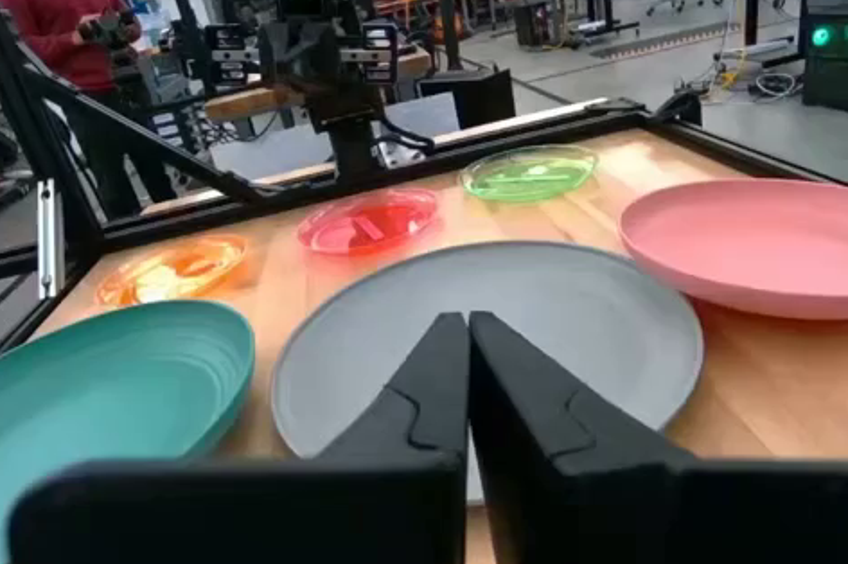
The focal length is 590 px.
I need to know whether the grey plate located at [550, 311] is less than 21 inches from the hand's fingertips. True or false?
true
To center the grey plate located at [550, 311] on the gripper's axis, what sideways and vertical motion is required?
right 3.5 inches / down 4.8 inches
